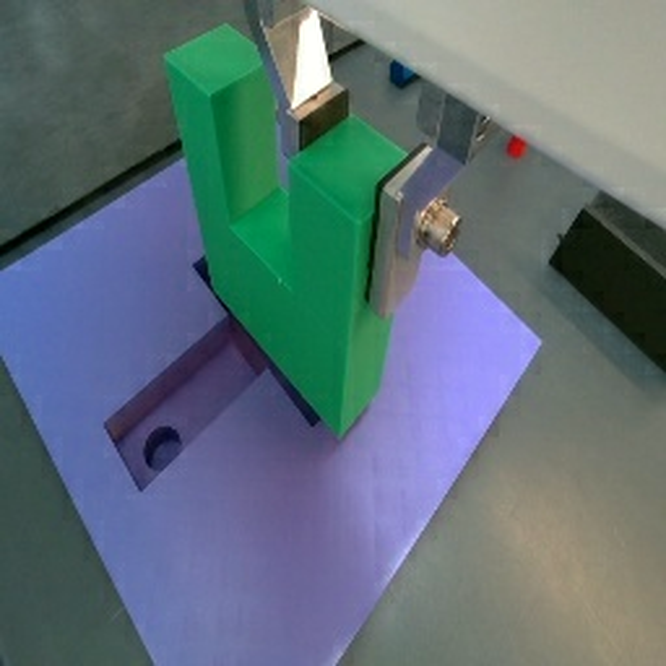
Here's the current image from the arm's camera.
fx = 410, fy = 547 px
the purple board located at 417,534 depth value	189mm
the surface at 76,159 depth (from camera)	311mm
